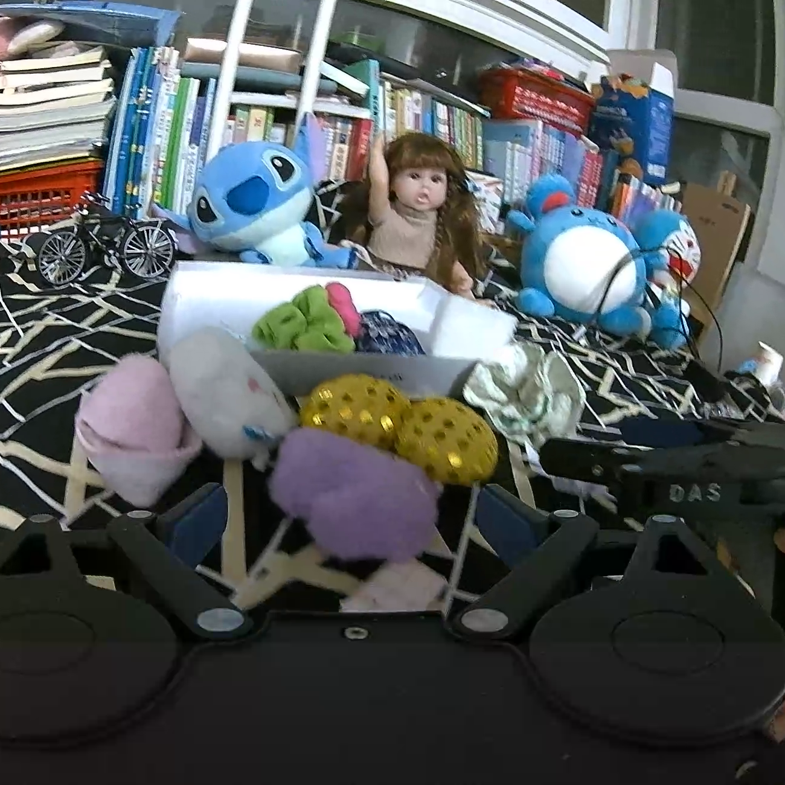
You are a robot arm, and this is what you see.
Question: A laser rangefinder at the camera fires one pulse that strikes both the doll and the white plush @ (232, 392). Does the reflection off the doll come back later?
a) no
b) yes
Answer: b

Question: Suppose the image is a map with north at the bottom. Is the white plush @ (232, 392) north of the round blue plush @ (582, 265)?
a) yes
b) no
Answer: a

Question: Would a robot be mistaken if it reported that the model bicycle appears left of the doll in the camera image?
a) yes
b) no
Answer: b

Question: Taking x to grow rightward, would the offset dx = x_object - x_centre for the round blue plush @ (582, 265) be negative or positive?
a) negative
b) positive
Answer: b

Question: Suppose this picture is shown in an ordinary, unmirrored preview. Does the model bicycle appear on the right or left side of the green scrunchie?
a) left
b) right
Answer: a

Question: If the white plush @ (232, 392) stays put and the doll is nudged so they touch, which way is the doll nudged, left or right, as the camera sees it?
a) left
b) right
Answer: a

